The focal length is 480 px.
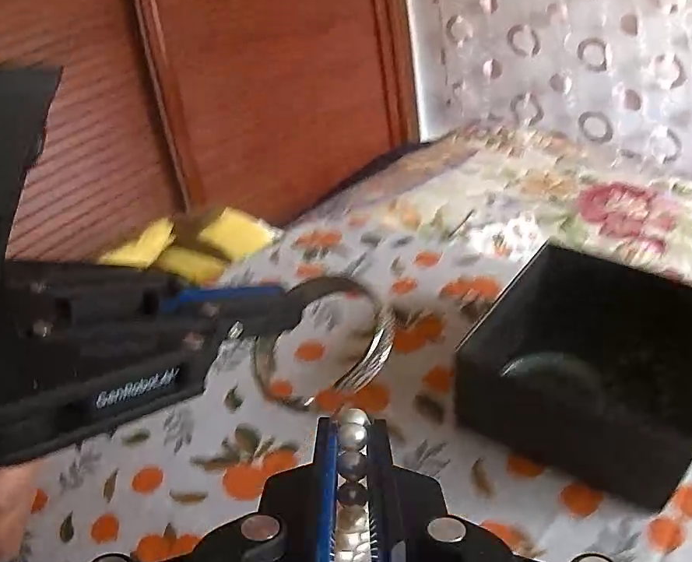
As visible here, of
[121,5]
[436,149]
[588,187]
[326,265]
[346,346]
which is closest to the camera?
[346,346]

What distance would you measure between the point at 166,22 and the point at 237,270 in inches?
24.95

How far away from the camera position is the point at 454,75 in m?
2.15

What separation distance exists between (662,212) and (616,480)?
1.02 m

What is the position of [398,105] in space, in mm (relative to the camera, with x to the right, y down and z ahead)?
(156, -534, 1385)

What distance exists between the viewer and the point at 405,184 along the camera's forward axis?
3.537ft

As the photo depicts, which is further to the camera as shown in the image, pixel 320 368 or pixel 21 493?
pixel 320 368

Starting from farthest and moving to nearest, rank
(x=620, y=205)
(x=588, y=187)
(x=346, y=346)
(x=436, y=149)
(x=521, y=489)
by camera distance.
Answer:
1. (x=436, y=149)
2. (x=588, y=187)
3. (x=620, y=205)
4. (x=346, y=346)
5. (x=521, y=489)

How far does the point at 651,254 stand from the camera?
2.724 feet

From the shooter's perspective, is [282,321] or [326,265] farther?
[326,265]

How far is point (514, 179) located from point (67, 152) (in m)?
1.03

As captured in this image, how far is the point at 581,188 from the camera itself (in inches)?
43.55

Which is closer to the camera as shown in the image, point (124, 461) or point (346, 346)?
point (124, 461)

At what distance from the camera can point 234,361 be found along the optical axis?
0.34 meters

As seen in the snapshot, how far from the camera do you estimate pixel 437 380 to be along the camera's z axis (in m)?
0.29

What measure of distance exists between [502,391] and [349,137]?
1.14 m

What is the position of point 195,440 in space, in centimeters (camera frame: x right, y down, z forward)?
(-9.4, 9.7, 27.5)

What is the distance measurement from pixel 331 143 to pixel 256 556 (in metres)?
1.22

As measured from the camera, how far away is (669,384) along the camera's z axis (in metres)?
0.24

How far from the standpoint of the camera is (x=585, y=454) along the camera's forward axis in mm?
195

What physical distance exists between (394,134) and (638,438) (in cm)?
134.2

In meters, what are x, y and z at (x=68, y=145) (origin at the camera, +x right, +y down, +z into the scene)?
(-0.500, -0.254, 0.739)

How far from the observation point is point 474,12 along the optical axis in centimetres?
190.5
